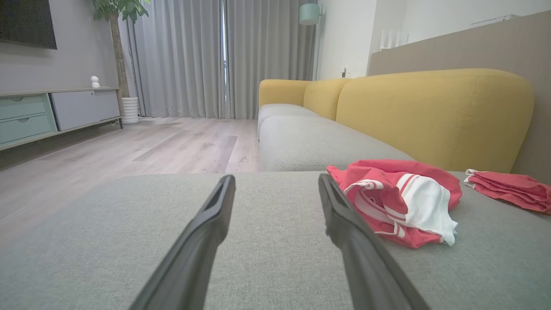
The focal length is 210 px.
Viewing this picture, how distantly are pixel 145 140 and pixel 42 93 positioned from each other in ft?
2.72

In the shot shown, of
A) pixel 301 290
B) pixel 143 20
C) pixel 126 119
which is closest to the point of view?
pixel 301 290

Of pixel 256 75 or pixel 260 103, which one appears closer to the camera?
pixel 260 103

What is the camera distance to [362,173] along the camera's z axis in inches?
12.32

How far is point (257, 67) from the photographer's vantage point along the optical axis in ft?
11.41

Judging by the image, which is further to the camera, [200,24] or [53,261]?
[200,24]

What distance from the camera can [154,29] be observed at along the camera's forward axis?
3.16 metres

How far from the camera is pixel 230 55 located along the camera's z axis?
338.2 centimetres

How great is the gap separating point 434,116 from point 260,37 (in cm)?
327.8

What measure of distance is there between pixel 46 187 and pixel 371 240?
170.6 cm

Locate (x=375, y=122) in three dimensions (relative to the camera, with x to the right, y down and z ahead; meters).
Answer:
(0.545, -0.230, 1.140)

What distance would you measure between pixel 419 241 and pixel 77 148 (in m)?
2.47

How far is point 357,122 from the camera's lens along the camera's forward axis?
135.3 cm

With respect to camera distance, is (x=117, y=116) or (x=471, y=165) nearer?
(x=471, y=165)

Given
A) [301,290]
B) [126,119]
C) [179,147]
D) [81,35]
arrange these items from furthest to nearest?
[126,119]
[81,35]
[179,147]
[301,290]

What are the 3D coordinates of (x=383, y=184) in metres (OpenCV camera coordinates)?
(0.126, 0.024, 0.244)

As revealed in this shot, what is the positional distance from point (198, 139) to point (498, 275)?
7.587 feet

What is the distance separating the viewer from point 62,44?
6.565ft

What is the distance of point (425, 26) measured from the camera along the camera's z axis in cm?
148.8

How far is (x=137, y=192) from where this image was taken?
39.8cm

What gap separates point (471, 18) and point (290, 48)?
265.8cm

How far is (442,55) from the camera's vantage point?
1.06 metres

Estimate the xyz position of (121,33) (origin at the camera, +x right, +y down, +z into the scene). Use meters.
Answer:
(-2.295, -1.950, 3.010)
